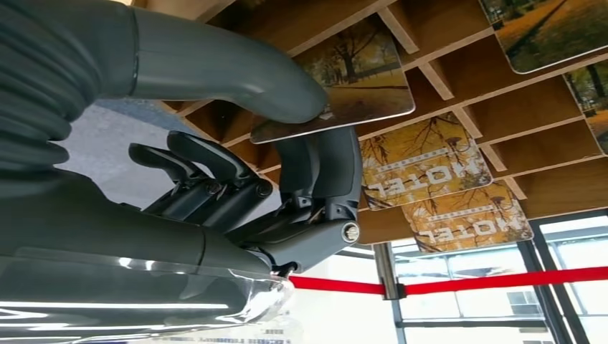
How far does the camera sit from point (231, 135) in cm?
16.5

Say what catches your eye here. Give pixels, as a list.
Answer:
- card rack (459, 92)

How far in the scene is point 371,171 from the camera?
164 millimetres

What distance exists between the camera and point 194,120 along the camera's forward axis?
15.7 centimetres
